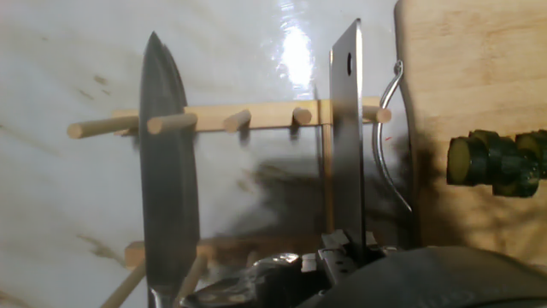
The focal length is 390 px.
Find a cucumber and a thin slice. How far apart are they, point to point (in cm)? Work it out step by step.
Cucumber: at (467, 152), depth ~ 27.8 cm
Thin slice: at (521, 188), depth ~ 28.1 cm
Gap across the image ~ 4.8 cm
Depth gap = 28.1 - 27.8 = 0.3 cm
Total distance = sqrt(gap across the image**2 + depth gap**2) = sqrt(4.8**2 + 0.3**2) = 4.8 cm
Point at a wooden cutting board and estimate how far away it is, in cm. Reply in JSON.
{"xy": [473, 50], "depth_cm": 29.9}
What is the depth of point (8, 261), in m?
0.34
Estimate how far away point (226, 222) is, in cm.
33.2
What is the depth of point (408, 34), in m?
0.30
